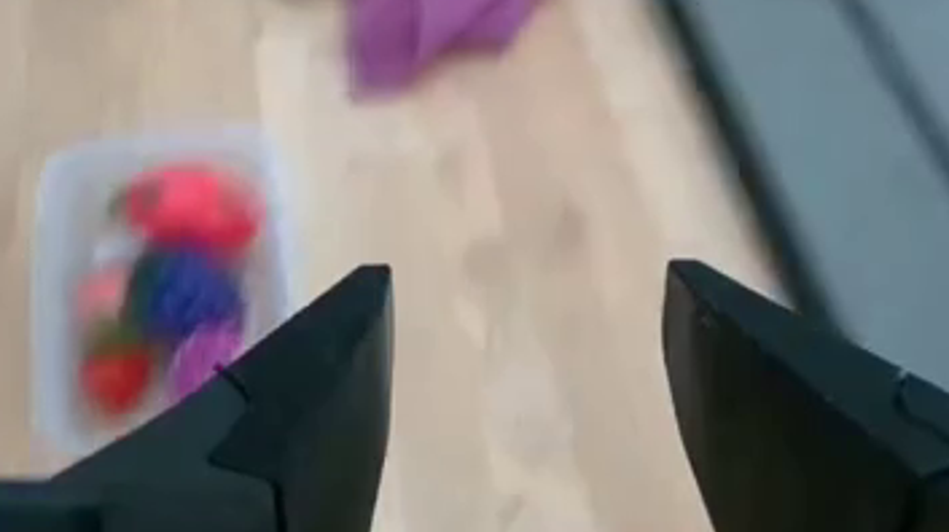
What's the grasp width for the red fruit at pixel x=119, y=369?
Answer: approximately 3.1 centimeters
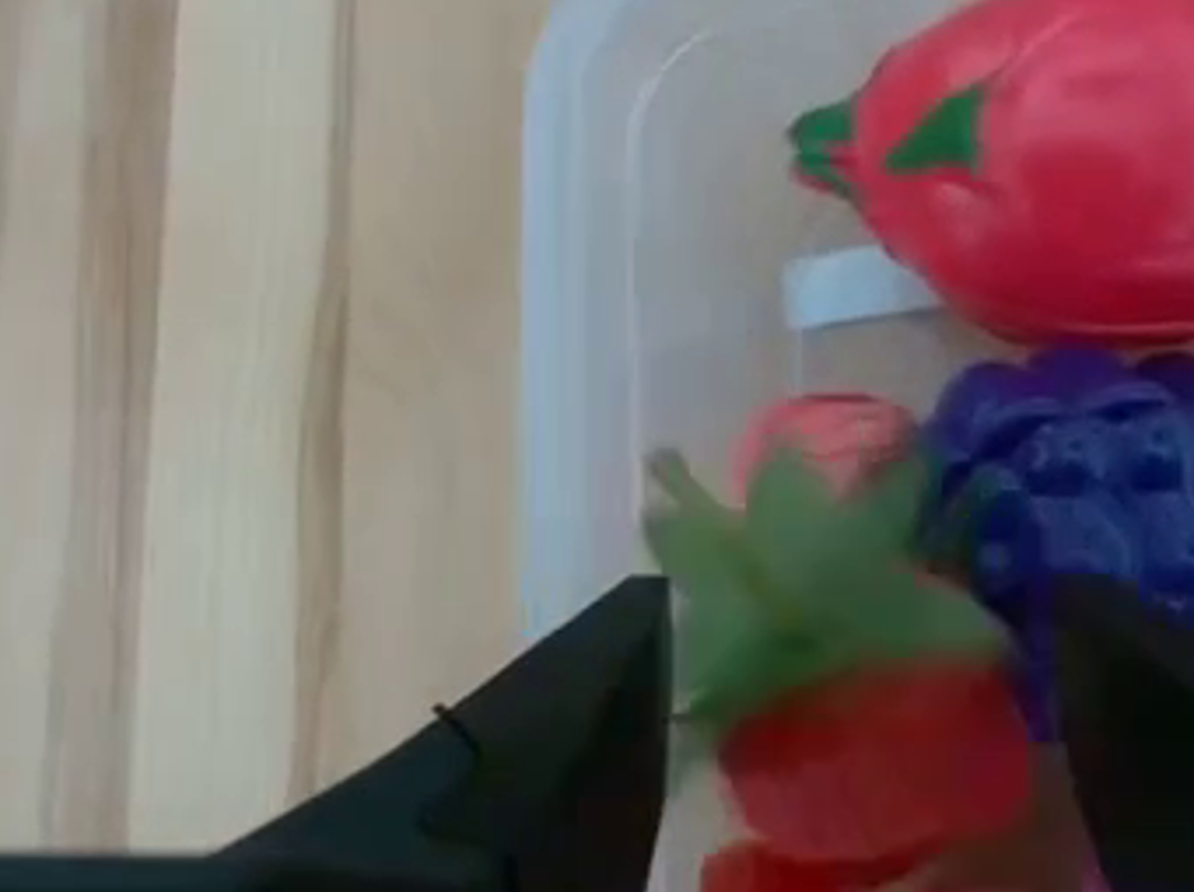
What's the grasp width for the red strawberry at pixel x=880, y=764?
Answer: approximately 2.2 centimeters
